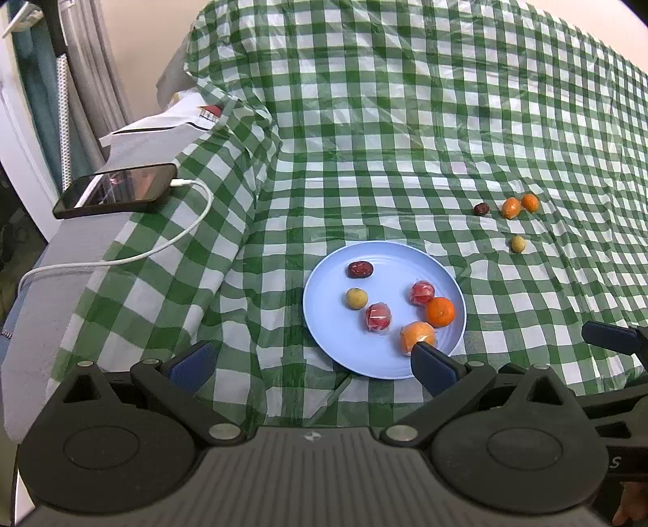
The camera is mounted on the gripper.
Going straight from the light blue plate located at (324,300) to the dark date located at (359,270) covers 2.4 inches.
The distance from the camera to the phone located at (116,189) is 10.8 inches.
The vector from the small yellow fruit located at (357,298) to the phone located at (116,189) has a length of 12.1 inches.
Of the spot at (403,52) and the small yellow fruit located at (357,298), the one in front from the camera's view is the small yellow fruit located at (357,298).
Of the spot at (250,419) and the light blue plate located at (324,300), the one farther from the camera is the light blue plate located at (324,300).
